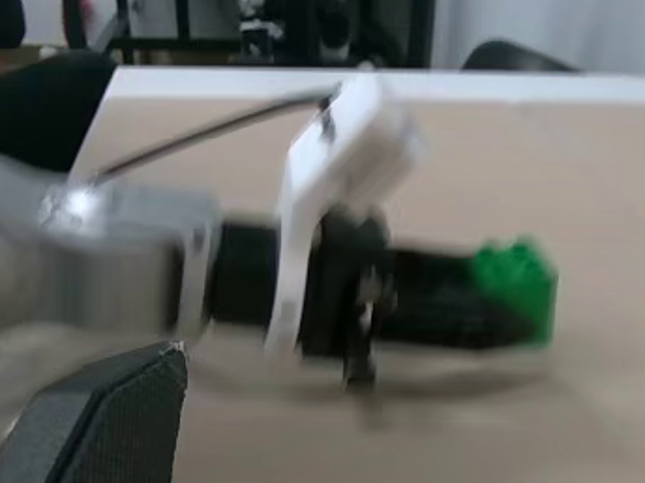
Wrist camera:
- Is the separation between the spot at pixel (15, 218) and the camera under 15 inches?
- yes
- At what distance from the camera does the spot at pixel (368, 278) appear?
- approx. 11.6 inches
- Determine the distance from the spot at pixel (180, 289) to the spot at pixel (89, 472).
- approx. 8.7 inches
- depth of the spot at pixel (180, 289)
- approx. 11.4 inches
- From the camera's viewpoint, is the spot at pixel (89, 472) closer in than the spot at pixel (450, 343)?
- yes
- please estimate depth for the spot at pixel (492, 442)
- approx. 11.6 inches
